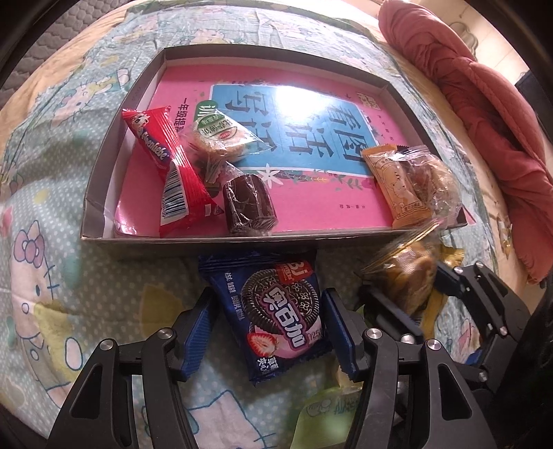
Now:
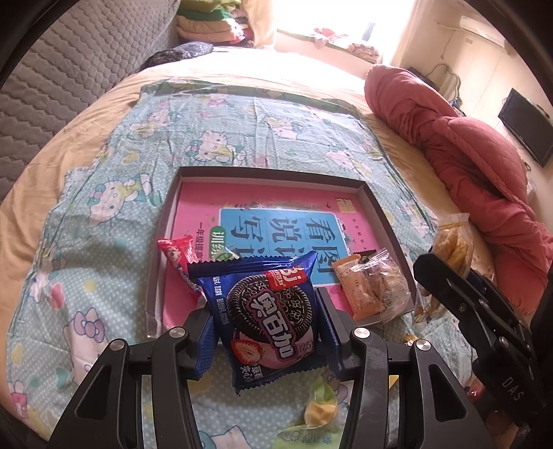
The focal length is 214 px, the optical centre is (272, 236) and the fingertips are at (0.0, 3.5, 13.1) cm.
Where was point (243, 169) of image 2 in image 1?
[242, 46]
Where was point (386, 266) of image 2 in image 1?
[433, 159]
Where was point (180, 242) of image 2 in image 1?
[153, 111]
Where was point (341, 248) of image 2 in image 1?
[369, 139]
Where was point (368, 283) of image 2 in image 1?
[410, 180]
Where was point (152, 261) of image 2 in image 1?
[109, 136]
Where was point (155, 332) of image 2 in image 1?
[98, 234]
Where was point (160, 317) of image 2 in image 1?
[112, 214]
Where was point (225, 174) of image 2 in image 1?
[220, 53]
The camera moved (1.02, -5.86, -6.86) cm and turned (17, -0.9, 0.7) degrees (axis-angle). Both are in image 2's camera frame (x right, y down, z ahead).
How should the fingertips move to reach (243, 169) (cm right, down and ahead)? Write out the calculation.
Same point in image 1: (242, 46)
Lens distortion: too large to triangulate
Estimated depth: about 29.1 cm
Right of the camera: about -4.1 cm
Down from the camera: about -9.6 cm
From the fingertips = (right, down, depth) - fingertips = (-4.1, -9.6, 29.1) - (0.0, 3.5, 13.1) = (-4.1, -13.1, 16.0) cm
Is that point where the fingertips would close? no
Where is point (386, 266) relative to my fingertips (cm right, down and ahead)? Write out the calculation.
Same point in image 1: (433, 159)
Lens distortion: too large to triangulate
Estimated depth: about 21.3 cm
Right of the camera: about 12.7 cm
Down from the camera: about 3.3 cm
From the fingertips = (right, down, depth) - fingertips = (12.7, 3.3, 21.3) - (0.0, 3.5, 13.1) = (12.7, -0.2, 8.2) cm
Is that point where the fingertips would close? no
